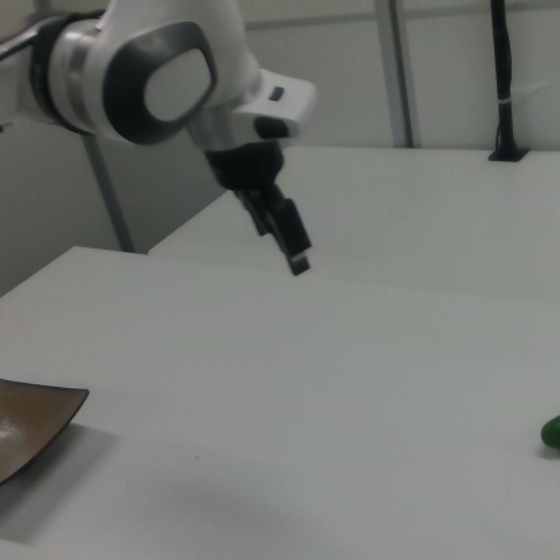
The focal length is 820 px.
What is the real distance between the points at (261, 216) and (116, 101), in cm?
23.0
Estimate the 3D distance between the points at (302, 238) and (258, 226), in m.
0.126
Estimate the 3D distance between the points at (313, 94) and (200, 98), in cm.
12.5
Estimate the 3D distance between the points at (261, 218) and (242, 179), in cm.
5.4
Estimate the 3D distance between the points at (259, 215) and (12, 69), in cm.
27.0
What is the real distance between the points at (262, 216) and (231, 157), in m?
0.080
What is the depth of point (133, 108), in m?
0.655
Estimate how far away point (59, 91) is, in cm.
68.1
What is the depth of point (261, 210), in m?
0.848
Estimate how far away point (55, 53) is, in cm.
67.9
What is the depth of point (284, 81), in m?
0.774
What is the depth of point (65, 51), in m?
0.672
